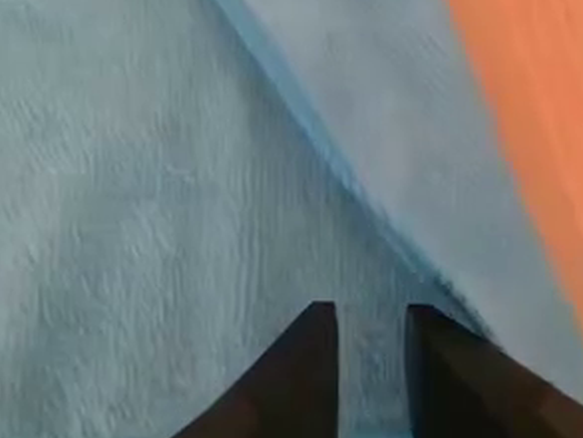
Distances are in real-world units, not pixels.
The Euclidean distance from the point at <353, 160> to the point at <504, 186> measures 3.0 cm.
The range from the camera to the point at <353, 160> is 12.7 cm.
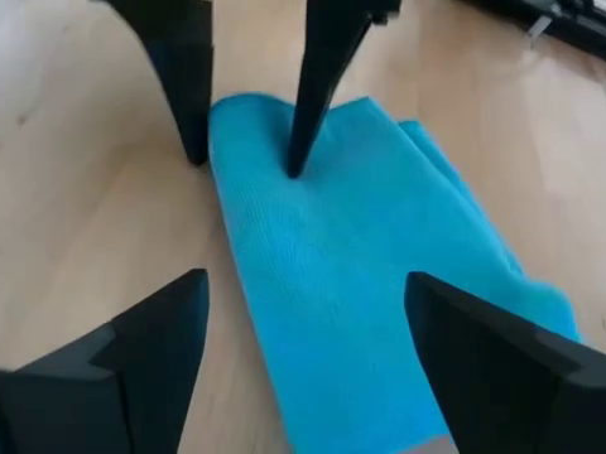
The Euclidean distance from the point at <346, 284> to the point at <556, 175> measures 21.3 cm.
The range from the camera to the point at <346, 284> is 16.0 cm.
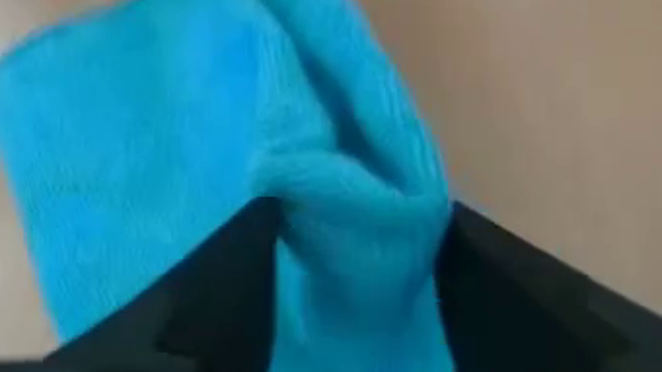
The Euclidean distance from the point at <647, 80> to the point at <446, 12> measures 5.9 cm.
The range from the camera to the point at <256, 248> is 8.4 cm.
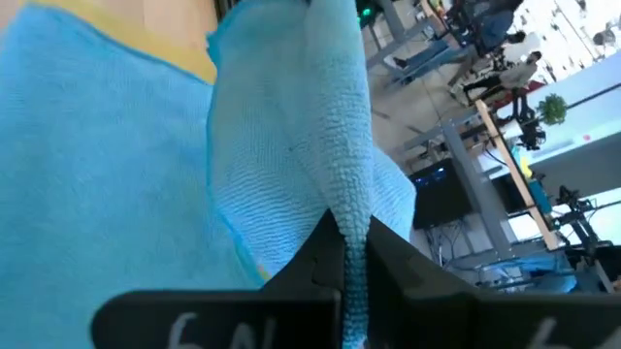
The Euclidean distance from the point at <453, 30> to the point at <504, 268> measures 231.8 cm.
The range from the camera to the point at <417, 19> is 297.2 cm.
